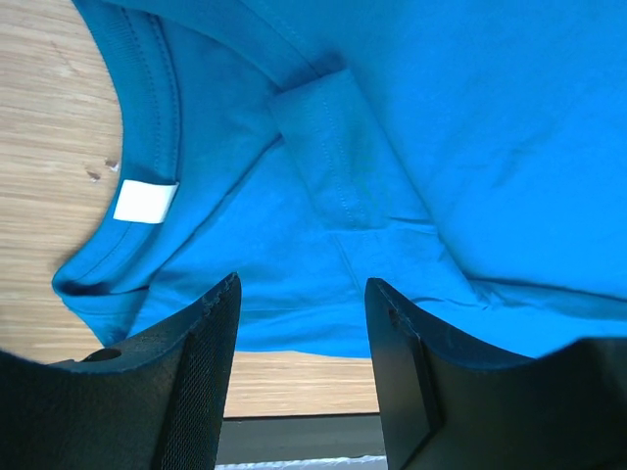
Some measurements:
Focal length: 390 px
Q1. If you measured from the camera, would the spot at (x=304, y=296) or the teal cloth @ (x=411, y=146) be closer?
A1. teal cloth @ (x=411, y=146)

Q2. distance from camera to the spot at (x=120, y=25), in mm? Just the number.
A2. 130

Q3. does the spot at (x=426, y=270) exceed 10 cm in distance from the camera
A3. Yep

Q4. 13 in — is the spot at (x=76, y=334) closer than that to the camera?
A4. Yep

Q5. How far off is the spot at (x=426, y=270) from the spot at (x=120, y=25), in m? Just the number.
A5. 0.194

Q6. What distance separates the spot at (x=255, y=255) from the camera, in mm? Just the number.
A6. 212

